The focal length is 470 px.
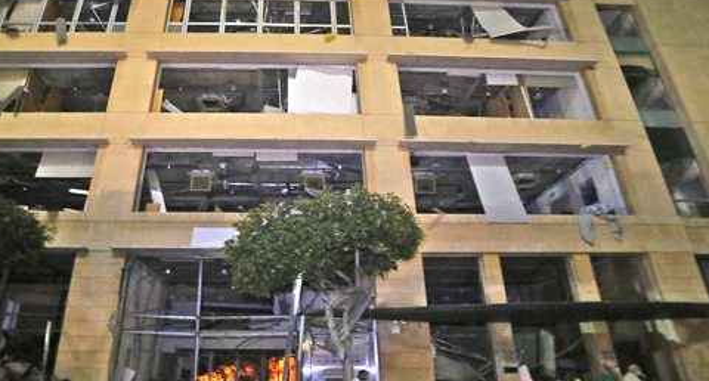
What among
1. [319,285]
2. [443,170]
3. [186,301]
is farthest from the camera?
[443,170]

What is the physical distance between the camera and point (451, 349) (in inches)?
542

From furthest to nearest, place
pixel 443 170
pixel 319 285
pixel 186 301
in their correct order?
pixel 443 170, pixel 186 301, pixel 319 285

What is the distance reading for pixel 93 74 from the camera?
657 inches

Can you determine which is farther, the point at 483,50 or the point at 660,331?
the point at 483,50

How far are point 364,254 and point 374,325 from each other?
3551 millimetres

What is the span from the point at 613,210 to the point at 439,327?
713 cm

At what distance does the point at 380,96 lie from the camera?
16.0 m

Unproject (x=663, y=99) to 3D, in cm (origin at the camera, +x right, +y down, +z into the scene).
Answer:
(1128, -332, 1740)

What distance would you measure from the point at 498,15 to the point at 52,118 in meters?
16.5

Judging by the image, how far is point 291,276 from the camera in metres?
10.1

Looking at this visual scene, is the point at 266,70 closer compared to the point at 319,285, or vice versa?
the point at 319,285

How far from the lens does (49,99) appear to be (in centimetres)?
1667

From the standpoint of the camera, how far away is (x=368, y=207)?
1016 cm

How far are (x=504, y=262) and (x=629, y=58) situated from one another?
10085mm

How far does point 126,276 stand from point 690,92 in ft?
64.3

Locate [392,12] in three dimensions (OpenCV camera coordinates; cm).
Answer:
(149, -712, 1868)

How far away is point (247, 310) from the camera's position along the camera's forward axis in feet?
46.4

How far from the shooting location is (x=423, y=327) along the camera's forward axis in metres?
13.1

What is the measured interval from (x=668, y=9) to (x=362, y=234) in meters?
17.1

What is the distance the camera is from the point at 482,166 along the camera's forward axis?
52.3ft

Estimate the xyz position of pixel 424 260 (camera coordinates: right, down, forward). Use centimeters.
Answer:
(216, 218, 1452)

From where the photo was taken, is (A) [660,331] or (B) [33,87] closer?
(A) [660,331]
